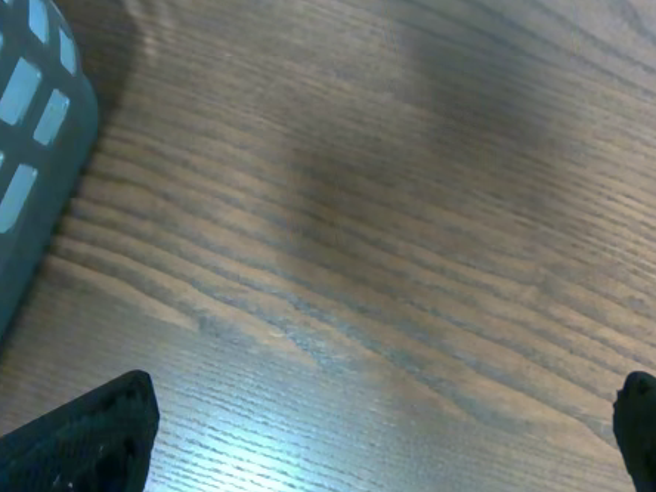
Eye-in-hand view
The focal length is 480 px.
End effector frame, image vertical: up or down toward the grey plastic lattice basket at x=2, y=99?
Answer:
up
Looking at this frame, should the TCP go left to align with the grey plastic lattice basket? (yes/no)
Answer:
yes
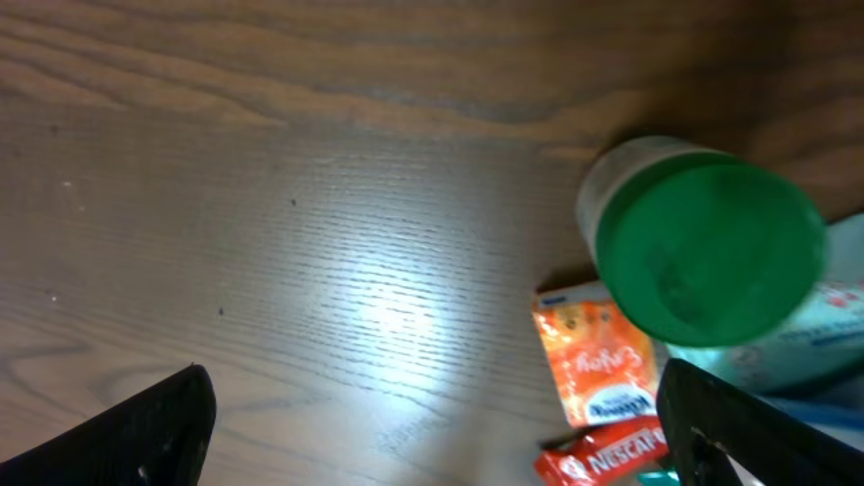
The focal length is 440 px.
End effector frame, image vertical: up or down toward the green-lidded jar?
Answer:
up
Looking at this frame, should the TCP go left to align with the green-lidded jar? (yes/no)
Answer:
no
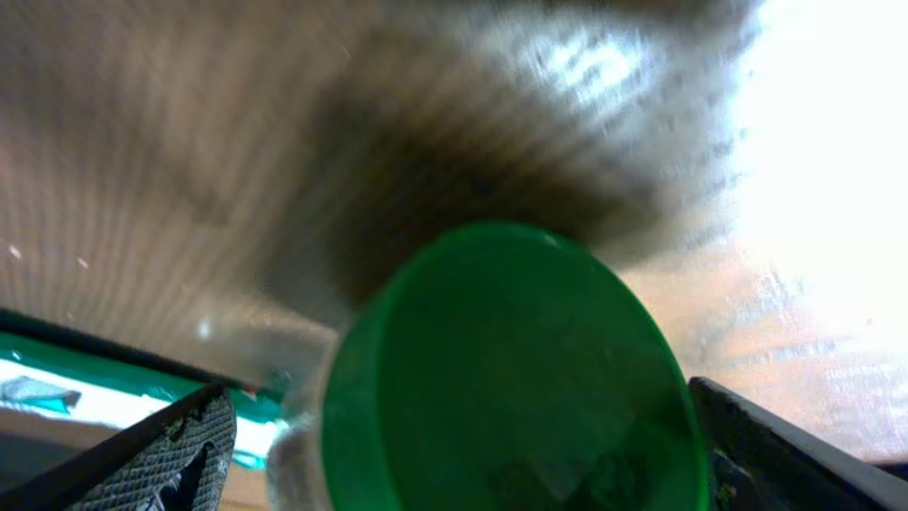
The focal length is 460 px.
End effector frame, image vertical: up or down toward the wide green cap?
Answer:
up
Looking at this frame, should the TCP go left to align with the wide green cap? (yes/no)
Answer:
no
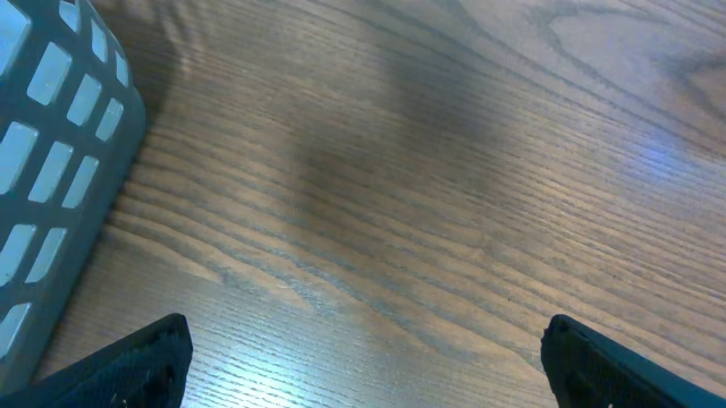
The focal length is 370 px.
End effector frame, image vertical: up or down toward the grey plastic lattice basket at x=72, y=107?
Answer:
up
Looking at this frame, should the TCP go left to align with the grey plastic lattice basket? (yes/no)
Answer:
yes
